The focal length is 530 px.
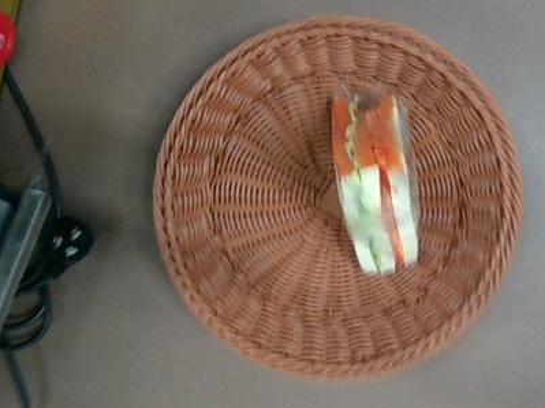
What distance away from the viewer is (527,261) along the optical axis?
46.0 cm

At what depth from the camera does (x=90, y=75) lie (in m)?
0.467

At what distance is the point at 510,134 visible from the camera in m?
0.393

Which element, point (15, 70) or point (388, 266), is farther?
point (15, 70)

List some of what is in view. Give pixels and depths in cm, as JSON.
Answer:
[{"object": "basket", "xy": [231, 232], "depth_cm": 46.7}]

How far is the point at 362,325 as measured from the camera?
1.516 ft

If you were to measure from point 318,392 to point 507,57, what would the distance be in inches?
13.62

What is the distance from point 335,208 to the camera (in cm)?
44.8

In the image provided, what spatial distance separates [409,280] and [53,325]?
32.7 cm

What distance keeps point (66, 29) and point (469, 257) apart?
38.6 centimetres

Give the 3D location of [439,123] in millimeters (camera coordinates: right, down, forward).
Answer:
(141, -68, 438)

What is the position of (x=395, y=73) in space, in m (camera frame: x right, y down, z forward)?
(0.098, -0.104, 0.418)

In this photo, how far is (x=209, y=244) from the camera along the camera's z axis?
462 millimetres

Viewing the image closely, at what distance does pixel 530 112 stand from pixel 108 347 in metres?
0.436

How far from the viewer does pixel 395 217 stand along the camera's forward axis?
36.6 cm

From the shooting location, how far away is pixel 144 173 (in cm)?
47.6

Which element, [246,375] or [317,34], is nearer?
[317,34]

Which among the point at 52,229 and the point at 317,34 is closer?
the point at 317,34
